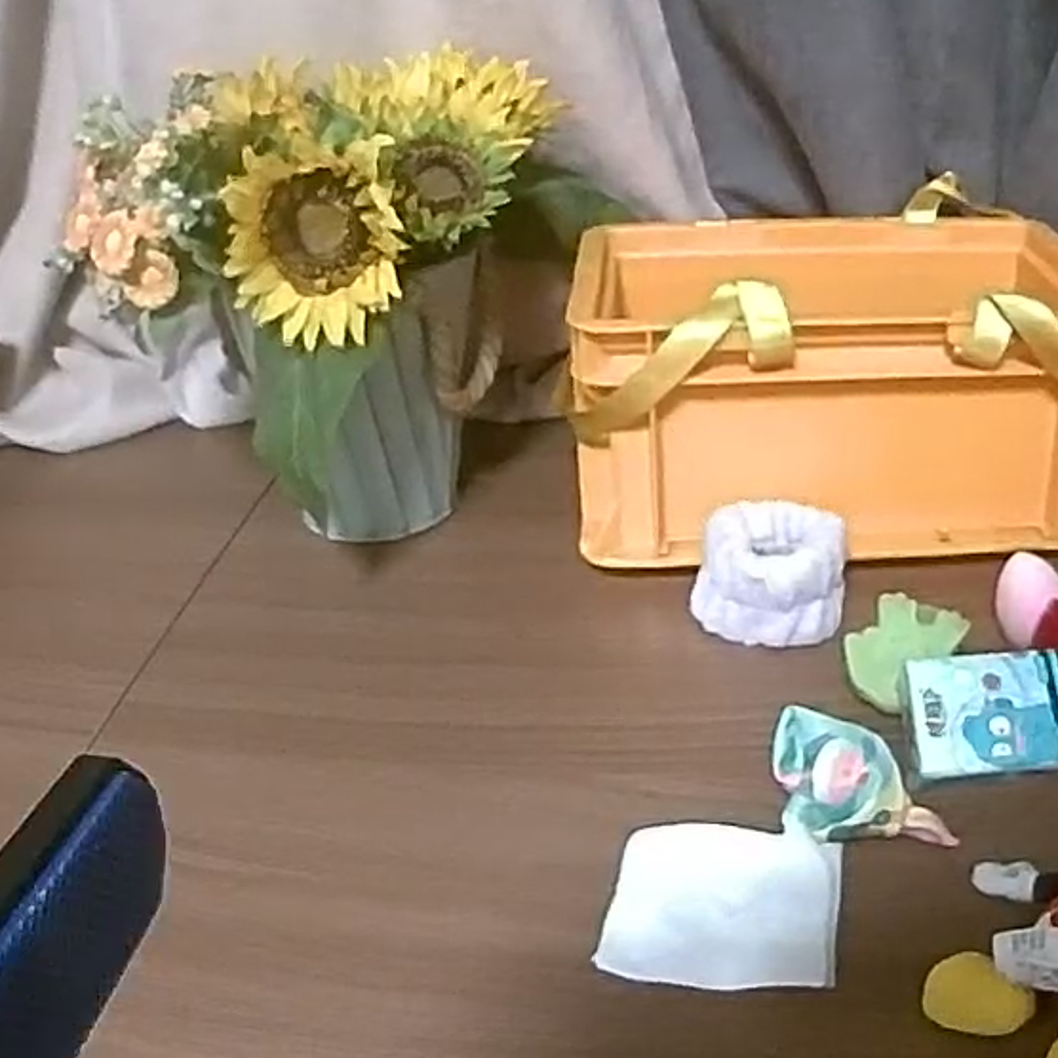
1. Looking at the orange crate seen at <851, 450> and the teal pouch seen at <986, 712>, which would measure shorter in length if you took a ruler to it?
teal pouch
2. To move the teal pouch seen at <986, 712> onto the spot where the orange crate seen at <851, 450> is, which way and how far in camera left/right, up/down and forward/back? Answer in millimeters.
32 left, 103 up, 141 forward
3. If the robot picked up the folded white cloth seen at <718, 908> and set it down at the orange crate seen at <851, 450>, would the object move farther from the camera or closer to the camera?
farther
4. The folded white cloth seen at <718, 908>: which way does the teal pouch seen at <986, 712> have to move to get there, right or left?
left
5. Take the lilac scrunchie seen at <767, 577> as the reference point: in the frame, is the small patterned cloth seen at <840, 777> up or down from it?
down
